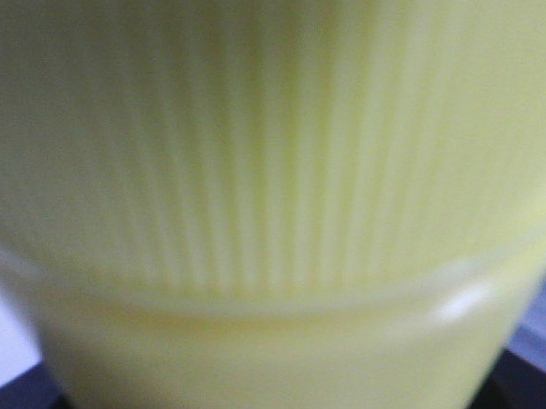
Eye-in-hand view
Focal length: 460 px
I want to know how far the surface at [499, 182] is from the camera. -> approx. 3.2 in
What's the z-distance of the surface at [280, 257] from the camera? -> approx. 2.9 in
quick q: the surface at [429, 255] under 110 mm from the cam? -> yes
